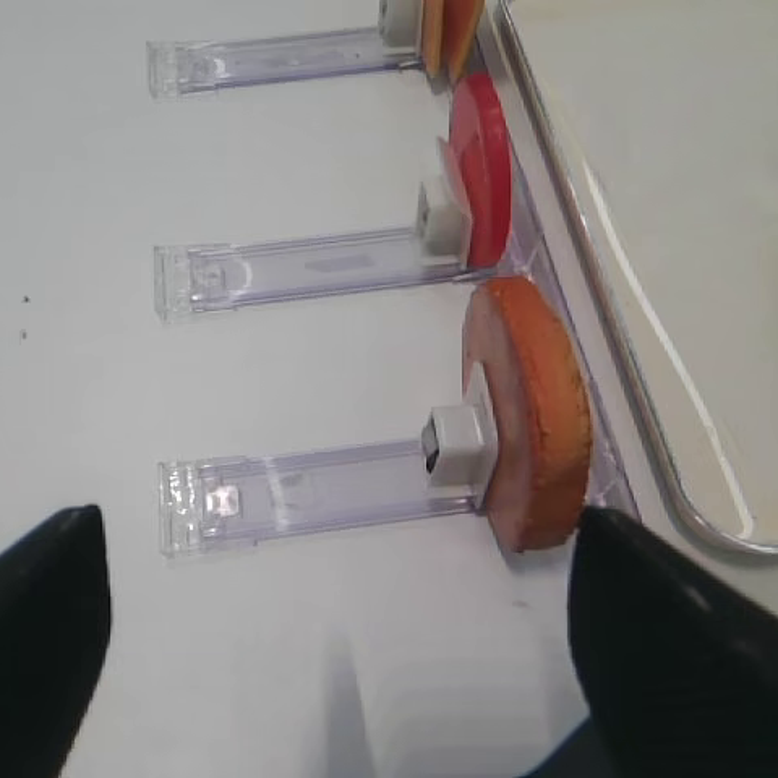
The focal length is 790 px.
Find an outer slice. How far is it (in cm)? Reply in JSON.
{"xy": [516, 336], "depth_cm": 24.9}
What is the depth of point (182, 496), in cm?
32.6
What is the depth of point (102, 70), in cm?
45.8
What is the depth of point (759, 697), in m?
0.071
